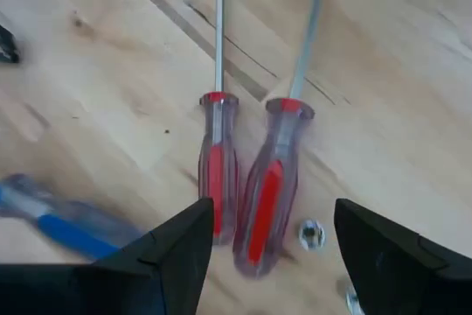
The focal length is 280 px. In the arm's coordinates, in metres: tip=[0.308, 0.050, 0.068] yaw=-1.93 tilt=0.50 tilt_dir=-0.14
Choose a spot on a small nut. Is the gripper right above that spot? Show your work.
Small nut: at (310, 234)
Spot straight below the gripper: (278, 203)
Gap right in the image ≈ 0.018 m
Gap up in the image ≈ -0.018 m
Image right, in the arm's axes = (cos(yaw), sin(yaw)) = (cos(-1.93), sin(-1.93)) = (-0.352, -0.936)
Image up, in the arm's axes = (-sin(yaw), cos(yaw)) = (0.936, -0.352)
Move = gap right × image right + gap up × image up = 0.018 × (-0.352, -0.936) + (-0.018) × (0.936, -0.352) = (-0.023, -0.011) m
Goal = tip + move = (0.308, 0.050) + (-0.023, -0.011) = (0.285, 0.039) m
Length of the move = √((-0.023)² + (-0.011)²) = 0.025 m
Lined up (within 0.02 m)? 0.025 ≥ 0.02, so no
